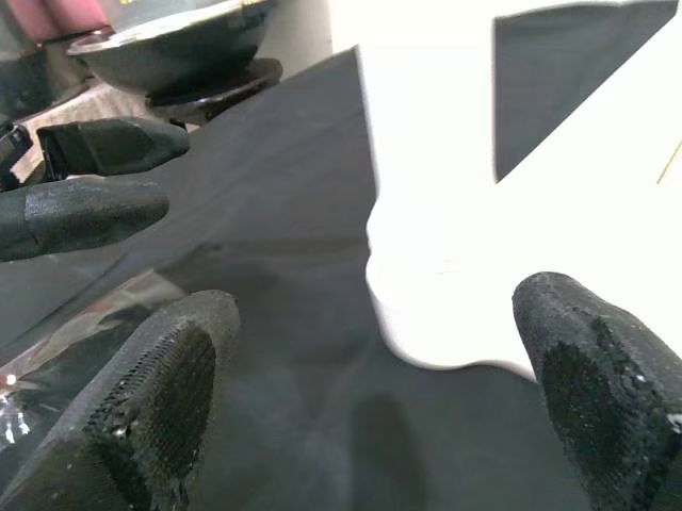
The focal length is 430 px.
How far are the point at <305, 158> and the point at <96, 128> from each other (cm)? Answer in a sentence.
The real-world distance between the point at <305, 158> and the point at <96, 128> is approximately 14.4 cm.
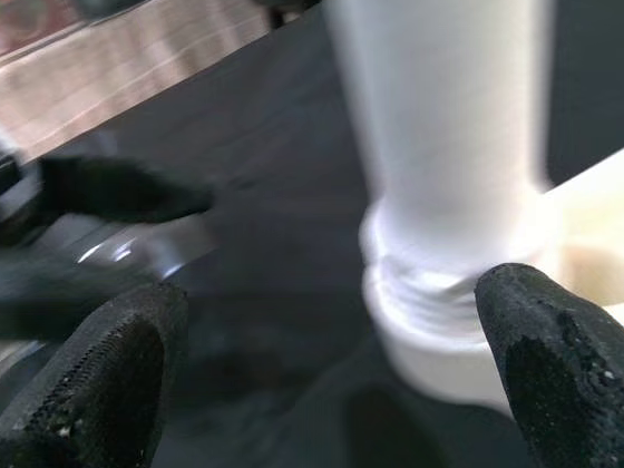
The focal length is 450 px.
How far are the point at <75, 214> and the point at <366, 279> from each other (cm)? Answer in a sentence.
The real-world distance between the point at <75, 214> and the point at <366, 279> is approximately 12.0 cm.
